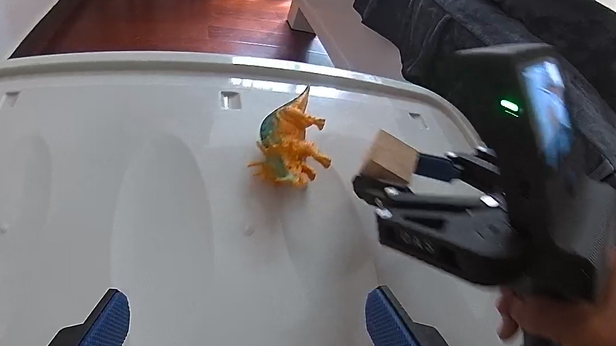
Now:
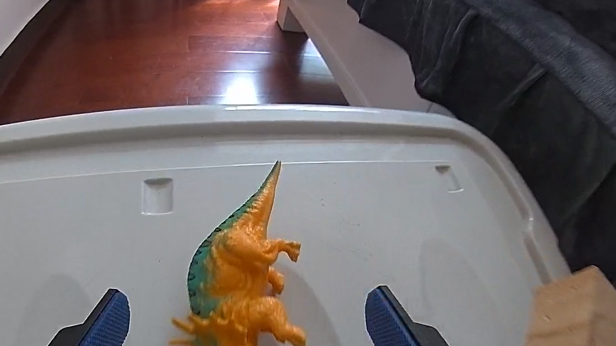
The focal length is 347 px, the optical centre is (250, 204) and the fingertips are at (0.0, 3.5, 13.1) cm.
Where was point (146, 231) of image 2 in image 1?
[225, 116]
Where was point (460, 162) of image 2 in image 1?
[429, 114]
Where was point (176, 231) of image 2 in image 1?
[246, 118]
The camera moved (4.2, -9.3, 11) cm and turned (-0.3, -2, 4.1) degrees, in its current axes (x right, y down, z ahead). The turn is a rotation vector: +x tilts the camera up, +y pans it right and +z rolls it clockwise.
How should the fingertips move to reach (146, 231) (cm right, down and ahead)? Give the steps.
Same point in image 1: (225, 116)
Lens distortion: small
Corrected for the turn = (225, 116) rotated by (0.3, 2, -4.1) degrees = (231, 116)
Parallax in y = 116 - 231 = -115 px
Pixels from centre = 116 - 204 = -88 px
Depth = (focal length * move down - pixels from centre * move ahead) / parallax = (347 * (-9.3) - (-88) * 11) / (-115) = (-3227.1 - (-968)) / (-115) = -2259.1 / (-115) = 19.6 cm
Right of the camera ~ -6.1 cm
Down from the camera ~ 1.6 cm
Offset = (right, down, depth) - fingertips = (-6.1, 1.6, 19.6) - (0.0, 3.5, 13.1) = (-6.1, -1.9, 6.5) cm
Is that point where the fingertips would close? no
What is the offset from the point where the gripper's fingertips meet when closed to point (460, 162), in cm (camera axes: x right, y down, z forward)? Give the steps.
Same point in image 1: (429, 114)
Lens distortion: too large to triangulate
Depth ~ 26.7 cm
Right of the camera ~ 18.8 cm
Down from the camera ~ -3.8 cm
Offset = (right, down, depth) - fingertips = (18.8, -3.8, 26.7) - (0.0, 3.5, 13.1) = (18.8, -7.3, 13.6) cm
Is that point where the fingertips would close? no
